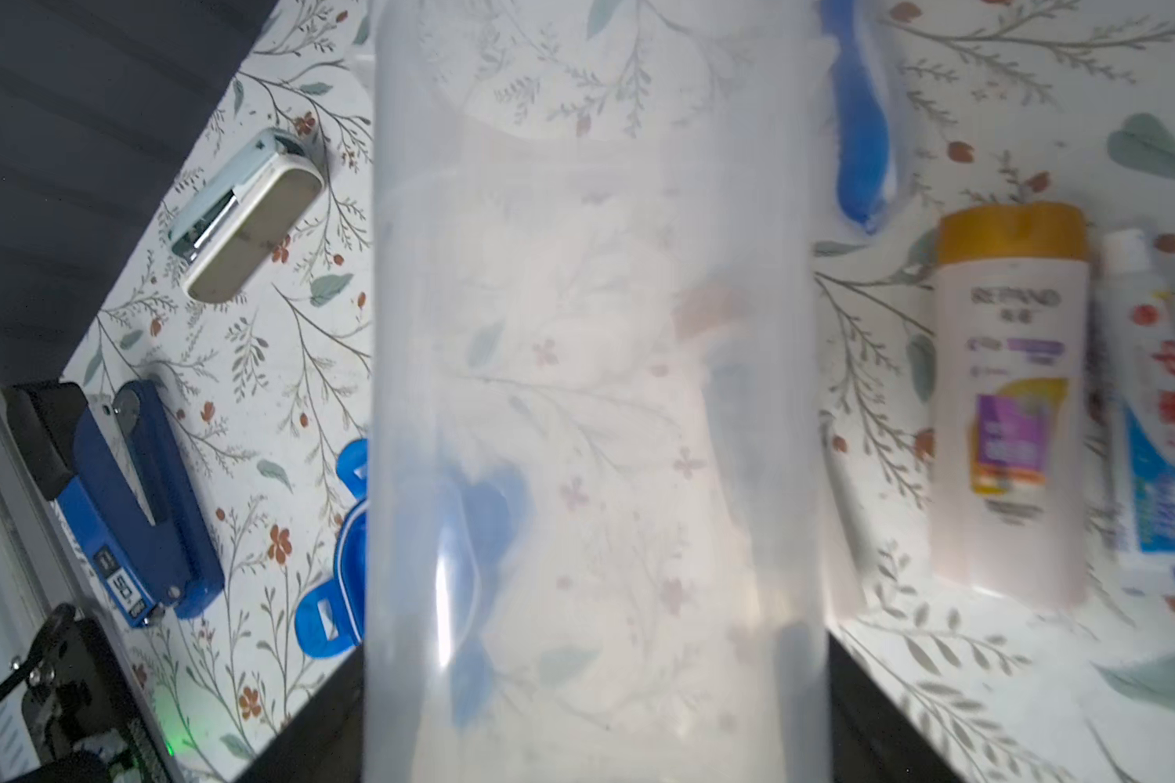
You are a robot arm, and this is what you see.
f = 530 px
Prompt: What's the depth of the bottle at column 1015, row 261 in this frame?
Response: ~17.3 cm

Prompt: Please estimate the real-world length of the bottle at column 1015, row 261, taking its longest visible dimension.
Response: ~11.8 cm

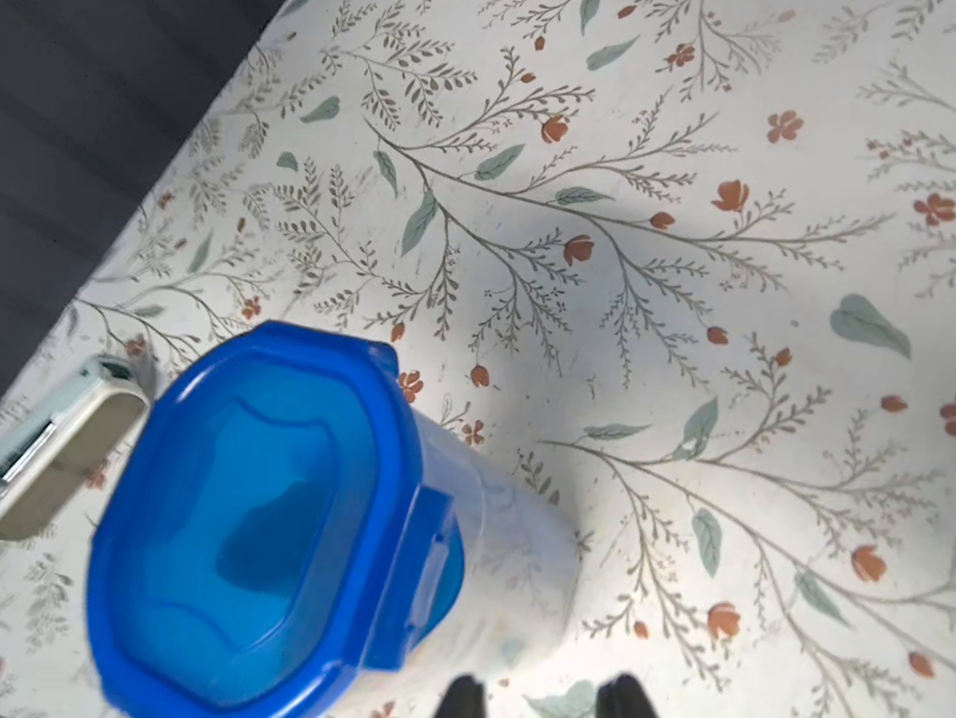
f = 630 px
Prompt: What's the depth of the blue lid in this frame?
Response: ~13.7 cm

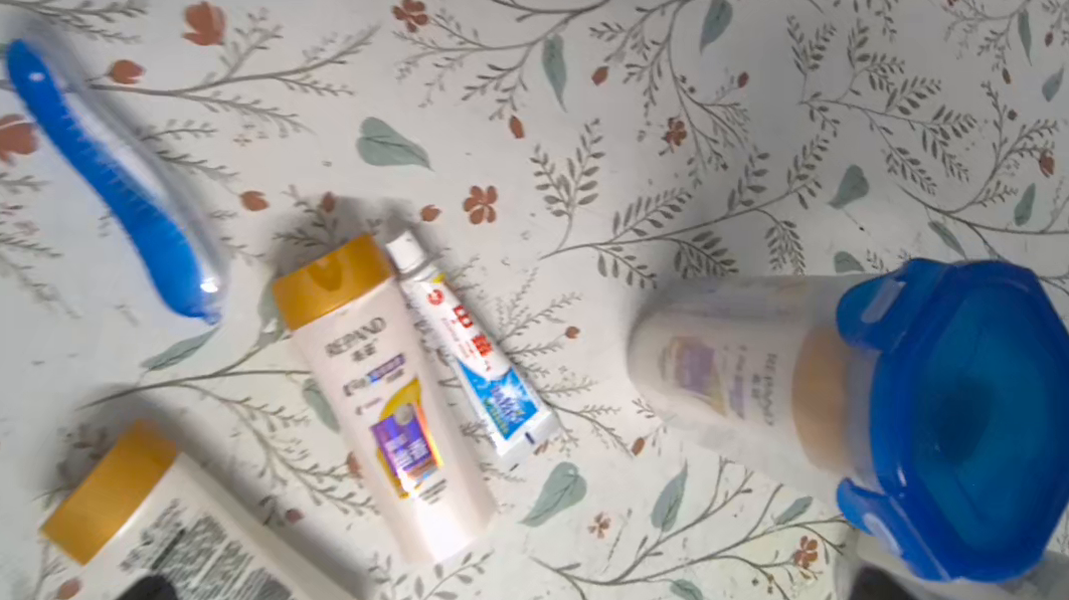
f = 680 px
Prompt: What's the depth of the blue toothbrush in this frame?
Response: ~23.4 cm

